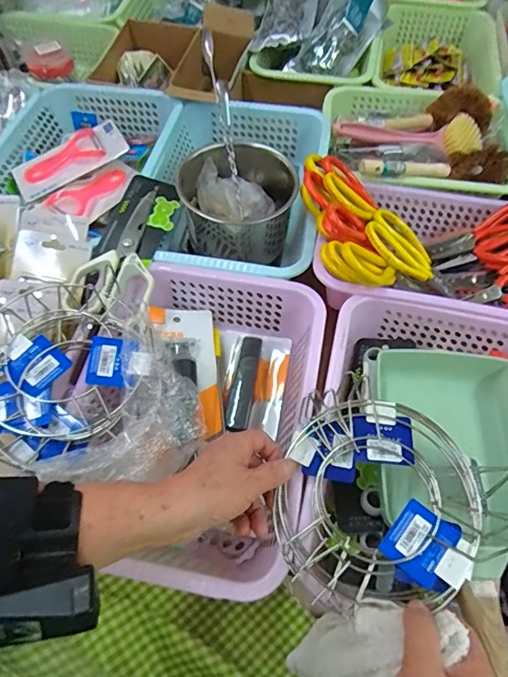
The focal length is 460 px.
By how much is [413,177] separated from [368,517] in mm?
484

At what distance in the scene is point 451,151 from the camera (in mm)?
684

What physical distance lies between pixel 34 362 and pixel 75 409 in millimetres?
63

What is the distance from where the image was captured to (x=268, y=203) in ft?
2.08

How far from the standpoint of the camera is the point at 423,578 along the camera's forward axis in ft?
1.18

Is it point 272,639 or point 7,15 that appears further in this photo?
point 7,15

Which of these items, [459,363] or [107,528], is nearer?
[107,528]

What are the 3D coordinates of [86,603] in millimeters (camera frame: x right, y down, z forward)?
(-102, 161, 276)

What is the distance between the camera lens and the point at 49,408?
44.5 cm

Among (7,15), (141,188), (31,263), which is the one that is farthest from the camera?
(7,15)

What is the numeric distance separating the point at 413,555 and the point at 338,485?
0.367 feet

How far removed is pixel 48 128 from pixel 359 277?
0.58 metres

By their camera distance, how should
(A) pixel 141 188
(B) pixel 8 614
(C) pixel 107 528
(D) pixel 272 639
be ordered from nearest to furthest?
(B) pixel 8 614, (C) pixel 107 528, (D) pixel 272 639, (A) pixel 141 188

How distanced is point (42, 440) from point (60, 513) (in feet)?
0.51

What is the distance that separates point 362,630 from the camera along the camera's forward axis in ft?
1.09

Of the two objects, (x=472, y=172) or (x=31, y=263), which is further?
(x=472, y=172)

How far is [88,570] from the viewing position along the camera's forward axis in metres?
0.29

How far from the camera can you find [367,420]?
0.43 metres

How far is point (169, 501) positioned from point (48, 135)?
2.241 feet

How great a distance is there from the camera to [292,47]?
0.85 meters

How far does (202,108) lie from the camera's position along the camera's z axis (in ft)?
2.46

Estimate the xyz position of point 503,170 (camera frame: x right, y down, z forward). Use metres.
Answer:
(0.367, -0.247, 0.671)

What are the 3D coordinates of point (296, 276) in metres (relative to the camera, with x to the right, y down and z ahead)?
(0.054, -0.078, 0.577)
